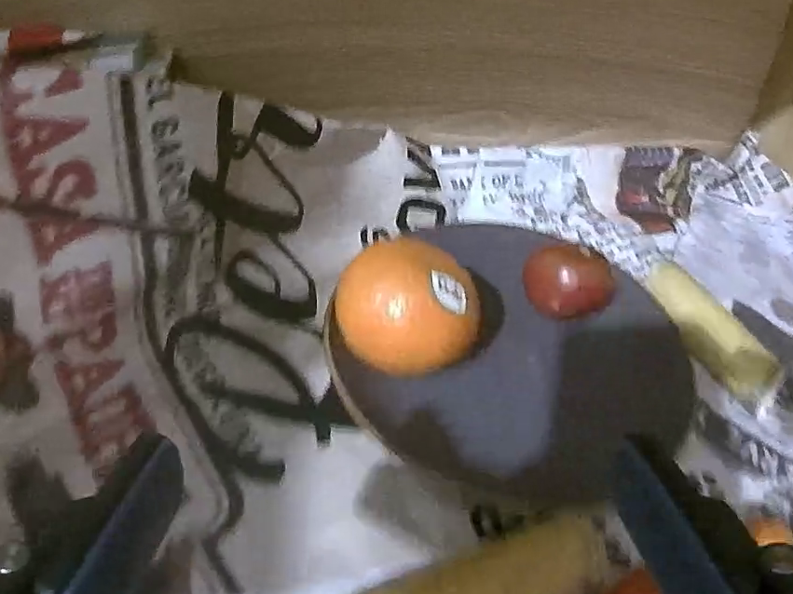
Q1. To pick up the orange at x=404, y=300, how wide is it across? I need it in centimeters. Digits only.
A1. 6.5

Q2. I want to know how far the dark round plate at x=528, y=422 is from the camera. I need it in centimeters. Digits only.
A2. 26.5

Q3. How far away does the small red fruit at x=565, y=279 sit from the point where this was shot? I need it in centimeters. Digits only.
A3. 29.6

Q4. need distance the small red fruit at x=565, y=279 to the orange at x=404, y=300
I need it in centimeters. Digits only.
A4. 10.1

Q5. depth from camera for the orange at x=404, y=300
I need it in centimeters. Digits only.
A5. 24.4

